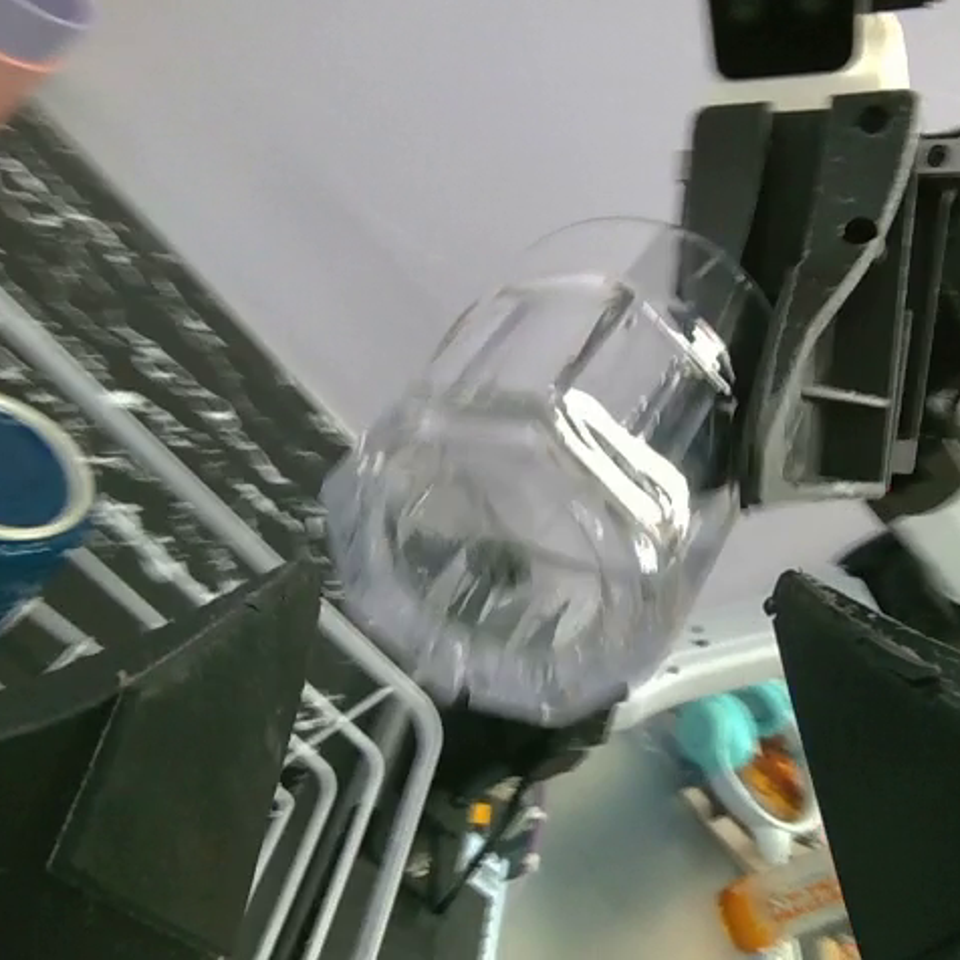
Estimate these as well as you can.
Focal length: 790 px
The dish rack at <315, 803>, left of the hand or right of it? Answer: left
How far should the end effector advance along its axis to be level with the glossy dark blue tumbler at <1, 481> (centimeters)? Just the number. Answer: 10.5
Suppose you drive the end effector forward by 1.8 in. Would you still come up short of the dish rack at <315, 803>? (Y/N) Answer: Y
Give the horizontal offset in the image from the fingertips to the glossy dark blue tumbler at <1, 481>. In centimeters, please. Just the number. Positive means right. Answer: -20.6
